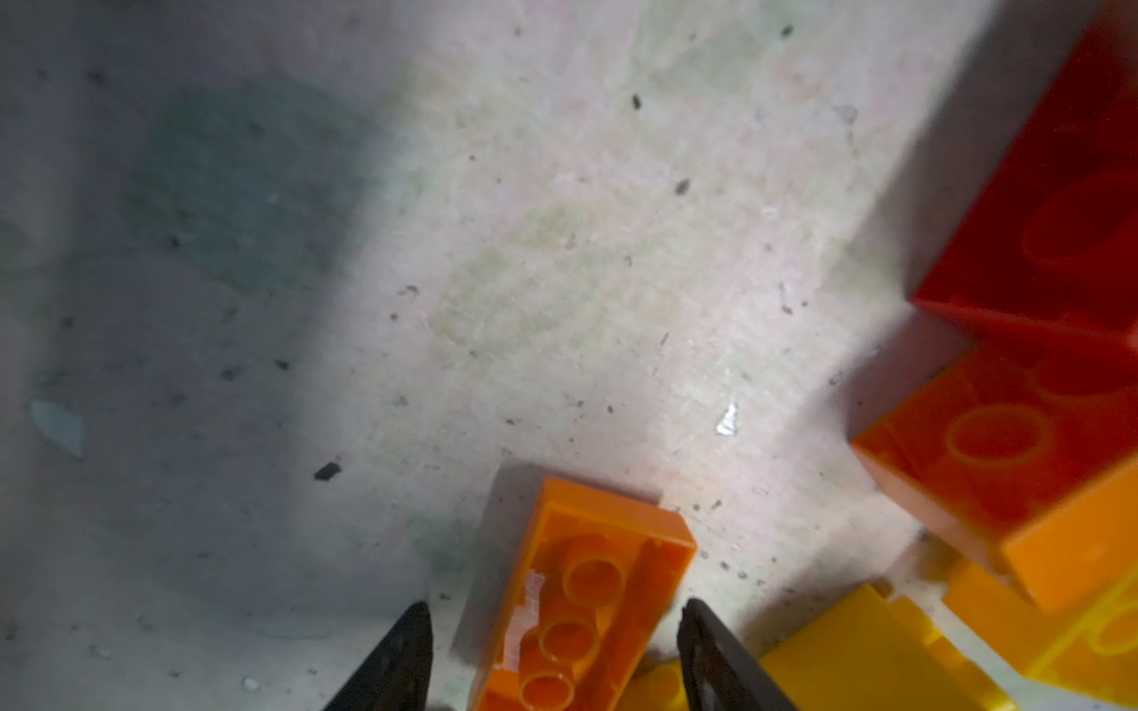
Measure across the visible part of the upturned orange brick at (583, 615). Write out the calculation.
True size ≈ 3.3 cm
Edge pixels: (506, 589), (649, 637)
Size in the image = √((649 - 506)² + (637 - 589)²) = 151 px
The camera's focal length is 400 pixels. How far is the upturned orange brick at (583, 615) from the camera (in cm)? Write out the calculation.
Depth = focal length × true size / size in the image = 400 × 3.3 / 151 = 8.7 cm
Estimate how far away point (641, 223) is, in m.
0.071
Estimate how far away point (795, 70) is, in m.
0.065
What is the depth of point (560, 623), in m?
0.085
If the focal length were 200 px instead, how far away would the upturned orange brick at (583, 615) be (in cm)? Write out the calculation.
Depth = focal length × true size / size in the image = 200 × 3.3 / 151 = 4.4 cm
